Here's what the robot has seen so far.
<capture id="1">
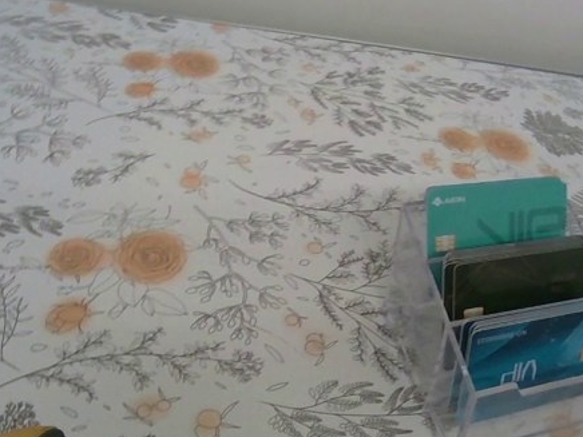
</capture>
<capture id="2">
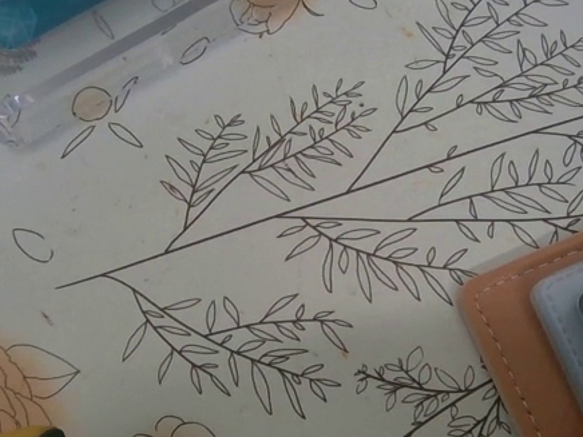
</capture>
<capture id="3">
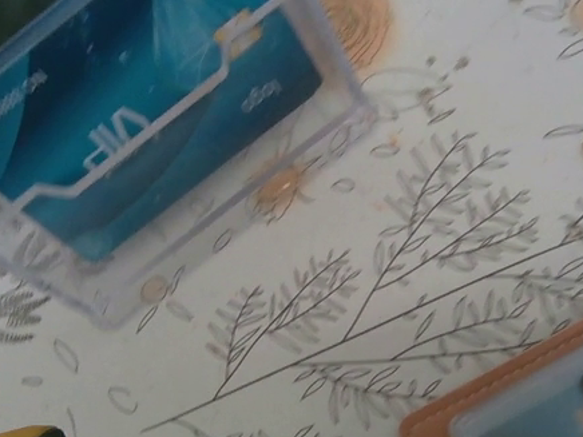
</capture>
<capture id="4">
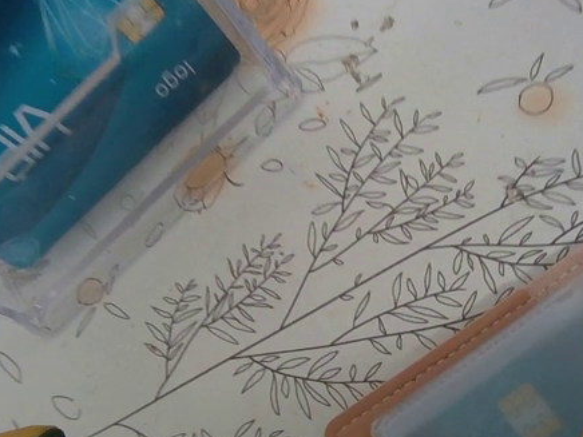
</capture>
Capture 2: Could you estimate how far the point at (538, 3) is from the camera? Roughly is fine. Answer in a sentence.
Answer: The camera sees the point at (538, 3) at a depth of 12 cm.
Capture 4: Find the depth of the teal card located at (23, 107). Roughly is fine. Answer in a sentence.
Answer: The teal card located at (23, 107) has a depth from the camera of 13 cm.
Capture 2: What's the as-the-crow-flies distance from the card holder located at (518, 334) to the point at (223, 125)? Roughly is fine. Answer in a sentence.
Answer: distance from the card holder located at (518, 334) to the point at (223, 125) is roughly 8 cm
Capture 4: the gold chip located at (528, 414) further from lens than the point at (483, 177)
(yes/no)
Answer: no
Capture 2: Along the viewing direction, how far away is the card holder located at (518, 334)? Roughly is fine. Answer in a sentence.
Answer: From where the picture was taken, the card holder located at (518, 334) is about 10 cm away.
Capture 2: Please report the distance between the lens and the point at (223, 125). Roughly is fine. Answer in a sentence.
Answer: The point at (223, 125) lies at roughly 12 cm from the camera.
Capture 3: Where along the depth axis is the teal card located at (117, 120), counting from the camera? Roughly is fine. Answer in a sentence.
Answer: The z-distance from the camera to the teal card located at (117, 120) is 14 cm.
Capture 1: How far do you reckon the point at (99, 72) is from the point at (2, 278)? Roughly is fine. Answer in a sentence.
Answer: The actual distance between the point at (99, 72) and the point at (2, 278) is close to 20 cm.
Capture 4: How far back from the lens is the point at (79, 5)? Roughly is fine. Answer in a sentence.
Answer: The distance from the camera to the point at (79, 5) is 13 cm.
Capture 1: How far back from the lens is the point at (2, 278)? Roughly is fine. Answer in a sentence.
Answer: The z-distance from the camera to the point at (2, 278) is 28 cm.
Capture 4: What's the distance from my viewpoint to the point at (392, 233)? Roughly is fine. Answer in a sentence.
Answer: In camera coordinates, the point at (392, 233) has a depth of 13 cm.
